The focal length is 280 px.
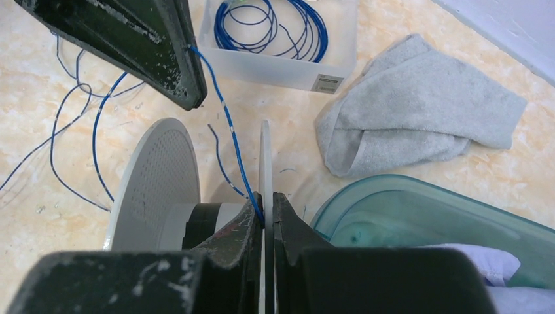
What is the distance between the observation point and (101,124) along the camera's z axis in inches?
12.46

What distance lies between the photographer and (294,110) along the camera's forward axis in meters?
0.346

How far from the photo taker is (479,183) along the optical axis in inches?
13.77

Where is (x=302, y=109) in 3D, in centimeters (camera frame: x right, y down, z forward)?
(3.0, -6.1, 34.8)

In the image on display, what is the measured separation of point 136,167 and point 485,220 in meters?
0.287

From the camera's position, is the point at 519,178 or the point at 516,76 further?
the point at 516,76

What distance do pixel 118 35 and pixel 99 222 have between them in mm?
226

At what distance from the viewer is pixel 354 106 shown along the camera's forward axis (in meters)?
0.329

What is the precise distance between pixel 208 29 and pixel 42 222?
0.276 meters

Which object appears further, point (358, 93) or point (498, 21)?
point (498, 21)

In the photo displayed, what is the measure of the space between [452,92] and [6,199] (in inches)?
20.08

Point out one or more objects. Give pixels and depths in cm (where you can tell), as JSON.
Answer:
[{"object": "pale spool", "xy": [157, 176], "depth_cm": 15.6}, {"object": "cable", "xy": [231, 128]}]

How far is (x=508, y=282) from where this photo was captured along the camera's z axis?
0.105 feet

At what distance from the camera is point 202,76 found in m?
0.153

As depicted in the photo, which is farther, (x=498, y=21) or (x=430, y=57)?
(x=498, y=21)

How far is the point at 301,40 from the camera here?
0.366 meters

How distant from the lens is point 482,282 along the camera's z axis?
0.032 metres

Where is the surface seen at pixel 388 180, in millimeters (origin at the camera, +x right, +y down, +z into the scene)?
(98, 19, 249)
